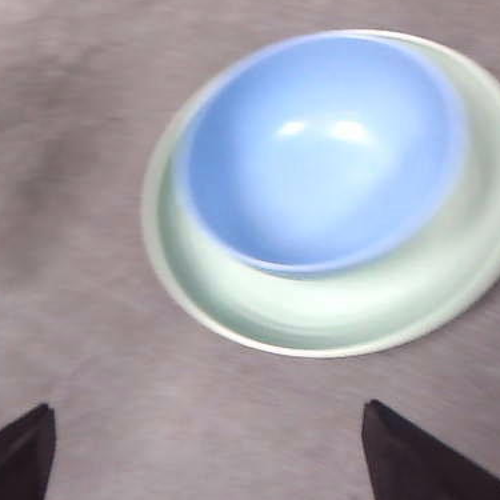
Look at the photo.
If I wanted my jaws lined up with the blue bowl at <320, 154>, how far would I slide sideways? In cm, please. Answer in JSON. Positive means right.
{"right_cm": 6.8}
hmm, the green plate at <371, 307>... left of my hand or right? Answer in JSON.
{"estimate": "right"}
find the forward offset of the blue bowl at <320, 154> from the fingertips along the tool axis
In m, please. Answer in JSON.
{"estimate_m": 0.261}
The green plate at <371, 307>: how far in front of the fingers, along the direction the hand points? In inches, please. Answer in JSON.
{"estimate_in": 7.2}
